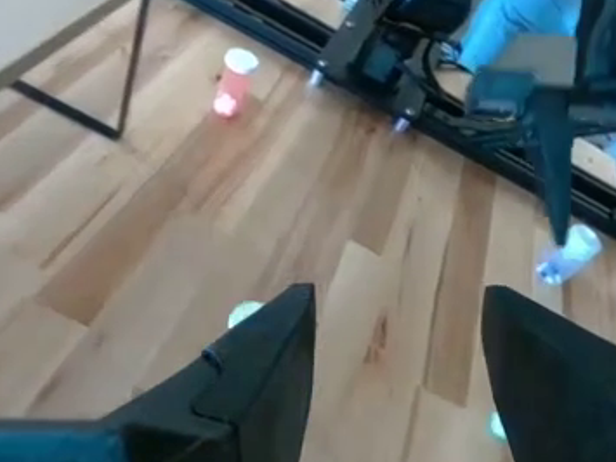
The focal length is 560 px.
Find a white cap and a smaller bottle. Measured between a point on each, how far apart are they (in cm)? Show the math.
White cap: at (240, 59), depth ≈ 48.6 cm
Smaller bottle: at (559, 264), depth ≈ 55.5 cm
Difference across the image ≈ 35.2 cm
Depth difference = 55.5 − 48.6 = 6.9 cm
Distance = √(difference across the image² + depth difference²) = √(35.2² + 6.9²) = 35.9 cm
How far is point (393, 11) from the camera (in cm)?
57.0
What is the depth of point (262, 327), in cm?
8.4
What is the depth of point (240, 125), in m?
0.523
